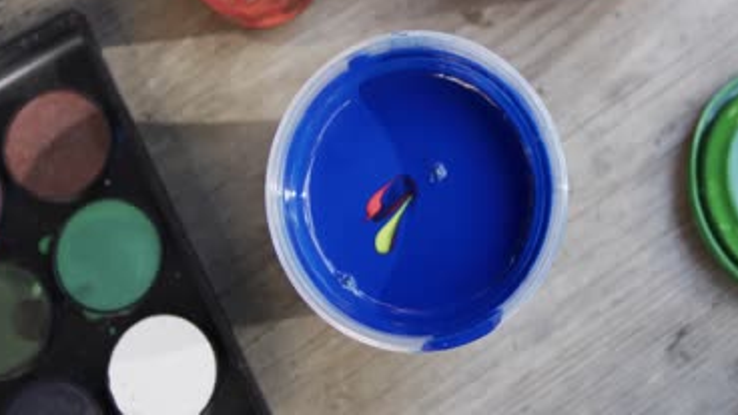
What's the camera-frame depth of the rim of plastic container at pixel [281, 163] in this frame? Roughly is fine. approx. 277 mm
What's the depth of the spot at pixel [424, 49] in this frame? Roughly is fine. approx. 284 mm
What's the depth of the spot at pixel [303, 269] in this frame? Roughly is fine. approx. 276 mm
